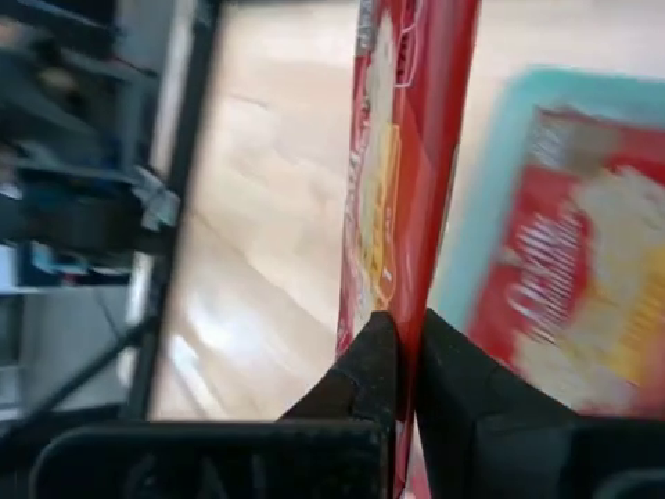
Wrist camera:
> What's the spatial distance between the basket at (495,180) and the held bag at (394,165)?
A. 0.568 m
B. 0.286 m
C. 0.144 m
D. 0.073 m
C. 0.144 m
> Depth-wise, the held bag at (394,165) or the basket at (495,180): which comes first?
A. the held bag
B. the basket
A. the held bag
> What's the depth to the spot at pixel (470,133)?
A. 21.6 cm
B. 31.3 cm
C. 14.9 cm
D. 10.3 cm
B. 31.3 cm
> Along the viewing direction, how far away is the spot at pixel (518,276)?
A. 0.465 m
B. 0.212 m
B. 0.212 m
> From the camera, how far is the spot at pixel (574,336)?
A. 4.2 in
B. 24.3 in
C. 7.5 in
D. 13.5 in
C. 7.5 in
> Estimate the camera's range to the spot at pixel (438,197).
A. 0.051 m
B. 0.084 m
B. 0.084 m
